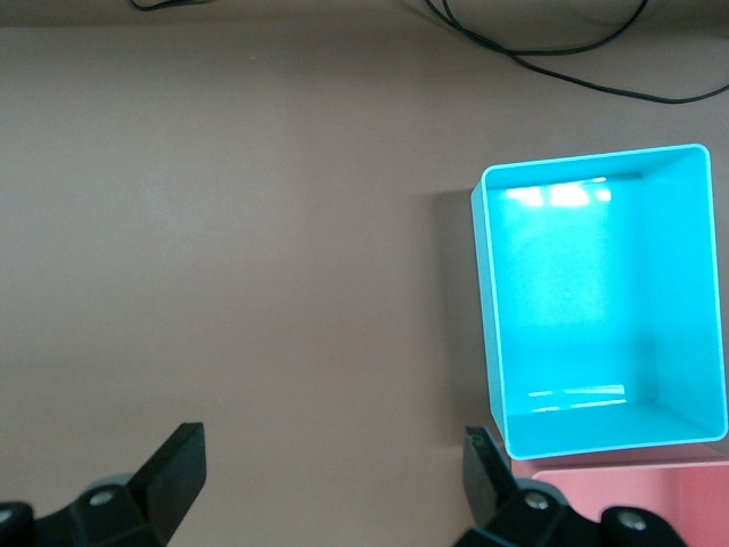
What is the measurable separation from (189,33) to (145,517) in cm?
61.5

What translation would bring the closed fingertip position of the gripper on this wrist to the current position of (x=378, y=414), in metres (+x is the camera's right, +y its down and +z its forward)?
(0.026, 0.123, 0.416)

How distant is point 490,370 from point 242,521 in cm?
38.8

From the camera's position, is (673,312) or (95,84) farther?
(95,84)

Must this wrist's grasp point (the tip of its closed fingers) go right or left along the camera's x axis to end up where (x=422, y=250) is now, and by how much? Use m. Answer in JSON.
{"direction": "right", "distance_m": 0.081}

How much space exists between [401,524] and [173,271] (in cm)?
45.2

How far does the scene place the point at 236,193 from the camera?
0.572 metres

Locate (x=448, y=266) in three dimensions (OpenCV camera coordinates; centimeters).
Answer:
(10.4, -1.2, 57.1)

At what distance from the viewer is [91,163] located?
0.575m

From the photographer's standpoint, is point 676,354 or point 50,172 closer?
point 676,354

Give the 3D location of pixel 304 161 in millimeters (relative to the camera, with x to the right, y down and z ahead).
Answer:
(-81, -147, 569)

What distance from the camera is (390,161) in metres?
0.567

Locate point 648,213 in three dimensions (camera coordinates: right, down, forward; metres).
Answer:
(0.356, -0.078, 0.553)

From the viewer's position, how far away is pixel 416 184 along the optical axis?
568 mm

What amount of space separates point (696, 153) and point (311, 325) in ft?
1.563

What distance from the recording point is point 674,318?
51.9 centimetres

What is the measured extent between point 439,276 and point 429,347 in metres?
0.093

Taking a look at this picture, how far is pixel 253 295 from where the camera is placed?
0.577m

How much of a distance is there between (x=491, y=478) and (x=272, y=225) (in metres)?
0.498

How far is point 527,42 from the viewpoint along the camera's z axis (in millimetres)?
557

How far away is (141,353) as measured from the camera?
1.913ft

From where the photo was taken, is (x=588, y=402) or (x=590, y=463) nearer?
(x=590, y=463)

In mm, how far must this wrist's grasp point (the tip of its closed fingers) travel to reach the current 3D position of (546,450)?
389

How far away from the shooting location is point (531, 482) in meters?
0.524

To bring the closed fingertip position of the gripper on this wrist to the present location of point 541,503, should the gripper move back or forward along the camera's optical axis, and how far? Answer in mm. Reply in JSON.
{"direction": "back", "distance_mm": 61}
